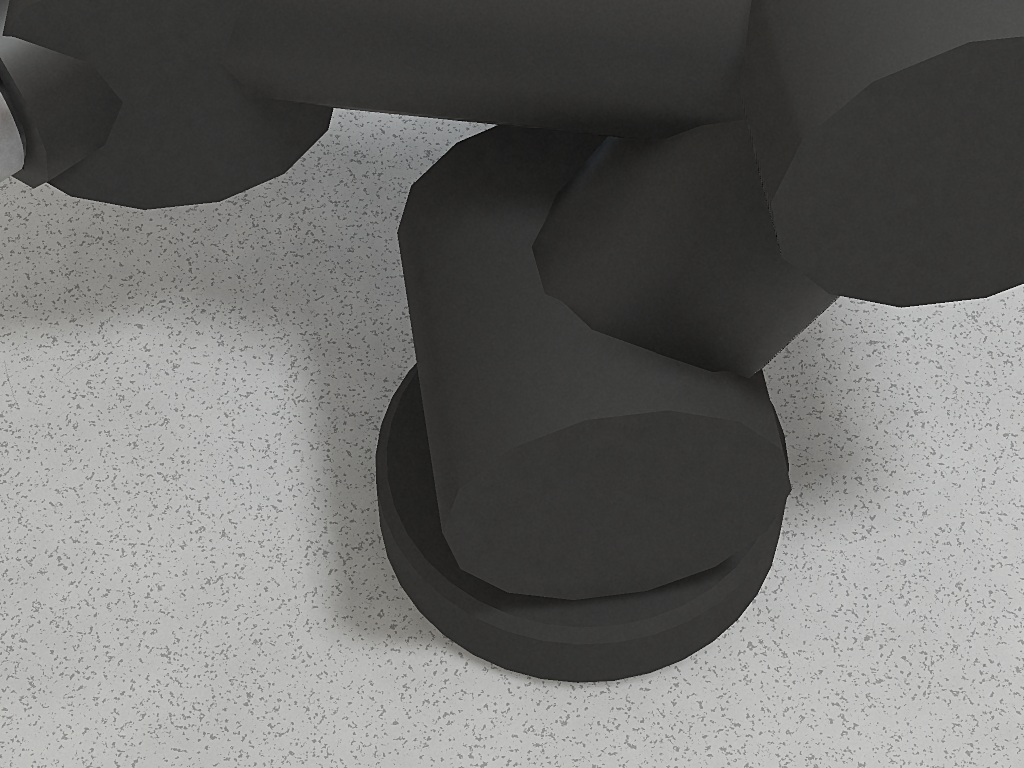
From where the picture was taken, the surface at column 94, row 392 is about 81.0 cm away.
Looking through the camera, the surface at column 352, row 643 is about 75.3 cm away.
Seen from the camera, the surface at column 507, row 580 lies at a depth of 70.0 cm.
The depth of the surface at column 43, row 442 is 79.8 cm.
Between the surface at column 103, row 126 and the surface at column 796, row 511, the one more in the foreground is the surface at column 103, row 126.
